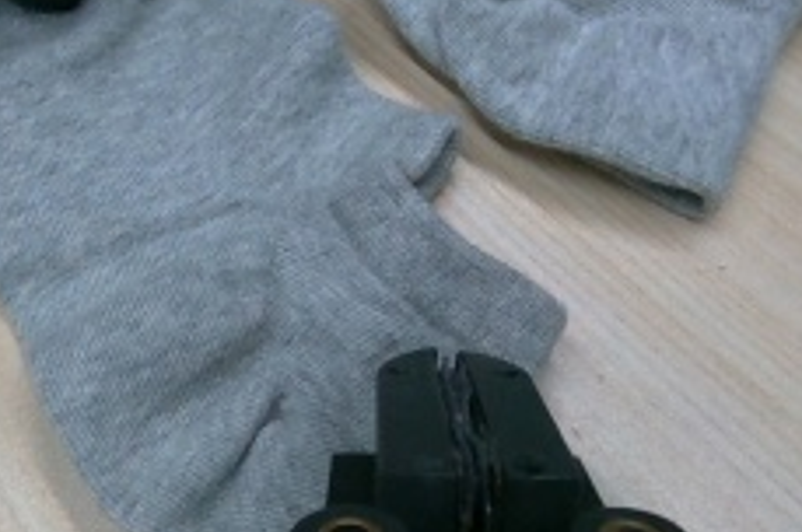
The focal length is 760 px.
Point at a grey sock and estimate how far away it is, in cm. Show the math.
Pixel: (183, 183)
Endpoints: (19, 332), (398, 106)
Span in pixels = √((398 − 19)² + (332 − 106)²) = 441 px
Physical span ≈ 7.7 cm
Distance from the camera = focal length × physical span / span in pixels = 760 × 7.7 / 441 = 13.3 cm
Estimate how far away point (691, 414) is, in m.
0.119
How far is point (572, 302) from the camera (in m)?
0.128
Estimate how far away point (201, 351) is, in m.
0.101
